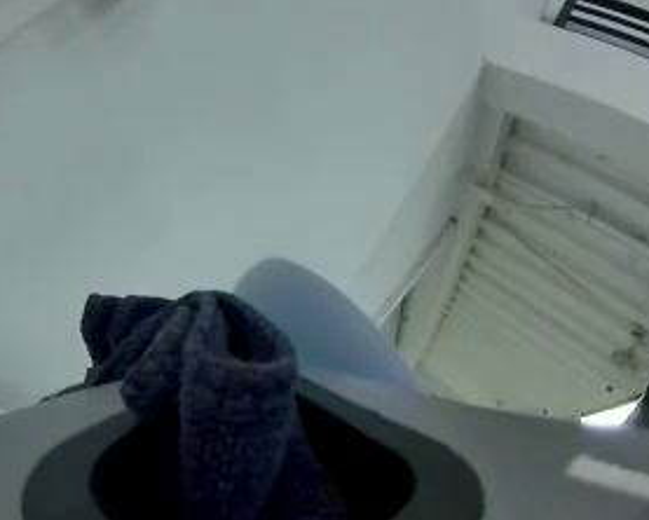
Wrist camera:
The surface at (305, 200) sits 0.80 m from the camera.
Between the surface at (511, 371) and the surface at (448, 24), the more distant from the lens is the surface at (511, 371).
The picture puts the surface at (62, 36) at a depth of 0.26 m.
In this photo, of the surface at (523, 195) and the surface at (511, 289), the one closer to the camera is the surface at (523, 195).
